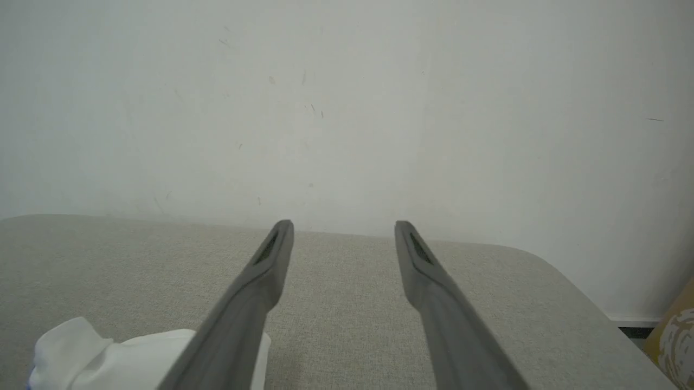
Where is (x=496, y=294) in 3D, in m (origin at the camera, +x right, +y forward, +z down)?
(0.198, 0.343, 0.131)

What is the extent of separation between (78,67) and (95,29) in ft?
0.320

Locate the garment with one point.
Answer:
(108, 357)

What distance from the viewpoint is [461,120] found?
1.718ft

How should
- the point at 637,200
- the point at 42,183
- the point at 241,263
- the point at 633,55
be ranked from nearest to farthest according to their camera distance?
the point at 241,263
the point at 633,55
the point at 637,200
the point at 42,183

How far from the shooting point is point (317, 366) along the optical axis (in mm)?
237

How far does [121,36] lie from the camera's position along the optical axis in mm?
518

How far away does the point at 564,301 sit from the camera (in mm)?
343

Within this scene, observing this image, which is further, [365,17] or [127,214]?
[127,214]

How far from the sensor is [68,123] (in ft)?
1.981

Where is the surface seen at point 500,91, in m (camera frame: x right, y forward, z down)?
(0.294, 0.496, -0.193)

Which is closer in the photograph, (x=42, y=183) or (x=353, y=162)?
(x=353, y=162)

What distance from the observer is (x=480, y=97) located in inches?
19.84

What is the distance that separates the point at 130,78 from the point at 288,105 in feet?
1.115

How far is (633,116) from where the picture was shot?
487 millimetres

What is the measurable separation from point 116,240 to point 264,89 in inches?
14.58

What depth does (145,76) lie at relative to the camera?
1.788ft
